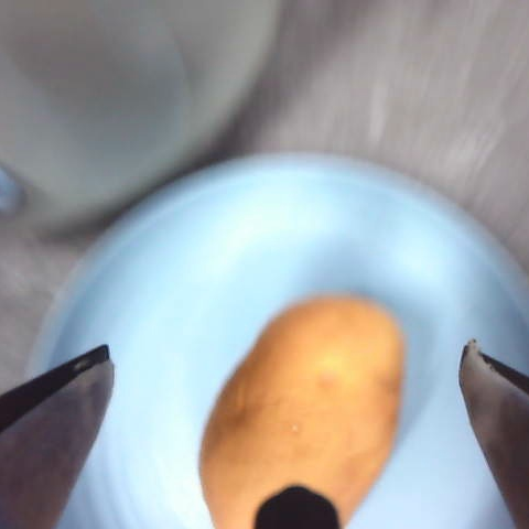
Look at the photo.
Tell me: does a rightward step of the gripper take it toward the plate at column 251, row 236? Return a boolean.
False
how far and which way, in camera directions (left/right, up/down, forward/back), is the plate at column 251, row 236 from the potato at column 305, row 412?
2.1 cm left, 5.6 cm up and 7.1 cm forward.
